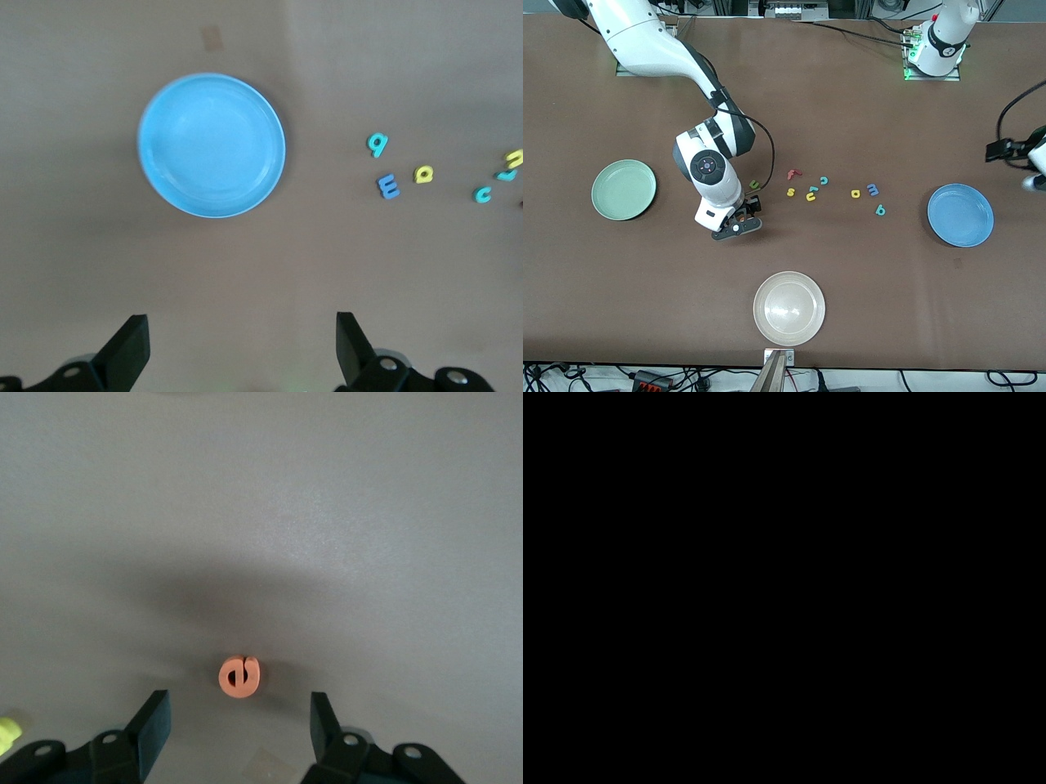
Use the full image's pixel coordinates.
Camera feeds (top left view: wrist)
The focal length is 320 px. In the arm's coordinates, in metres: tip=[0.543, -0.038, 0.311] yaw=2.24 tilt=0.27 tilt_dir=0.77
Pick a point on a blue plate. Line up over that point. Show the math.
Blue plate: at (211, 147)
Spot straight below the gripper: (249, 166)
Offset right in the picture ~ -0.054 m
Offset up in the picture ~ 0.030 m
Picture right, in the arm's axes = (cos(yaw), sin(yaw)) = (cos(2.24), sin(2.24)) = (-0.620, 0.784)
Picture up, in the arm's axes = (-sin(yaw), cos(yaw)) = (-0.784, -0.620)
Move = offset right * picture right + offset up * picture up = -0.054 * (-0.620, 0.784) + 0.030 * (-0.784, -0.620) = (0.010, -0.061) m
New position = tip + move = (0.543, -0.038) + (0.010, -0.061) = (0.553, -0.099) m
Distance to move = sqrt(0.010**2 + (-0.061)**2) = 0.062 m
Lined up before moving (within 0.02 m)? 0.062 >= 0.02, so no
